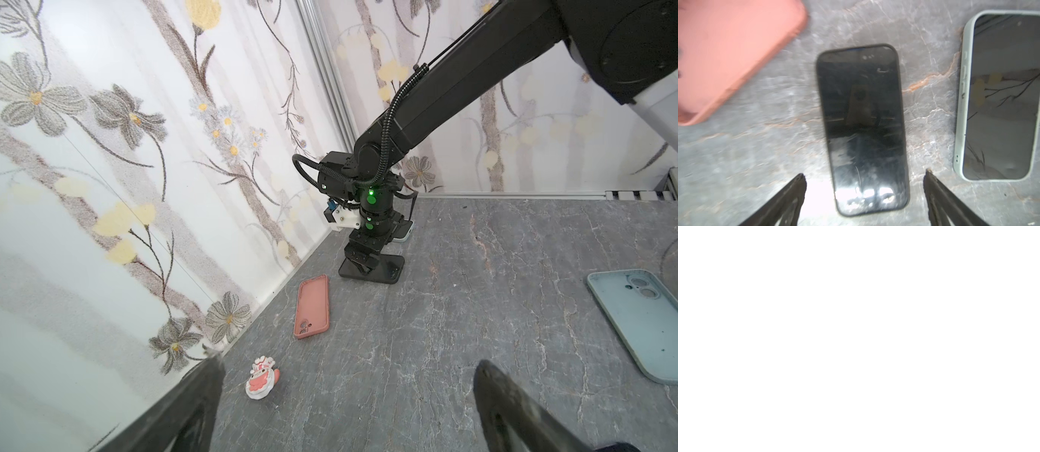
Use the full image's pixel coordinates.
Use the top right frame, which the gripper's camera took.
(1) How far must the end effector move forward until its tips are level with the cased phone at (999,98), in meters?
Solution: 0.049m.
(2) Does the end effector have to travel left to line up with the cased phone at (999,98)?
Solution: No
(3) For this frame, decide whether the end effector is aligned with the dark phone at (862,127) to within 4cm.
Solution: Yes
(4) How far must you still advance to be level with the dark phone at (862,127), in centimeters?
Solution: 3.8cm more.
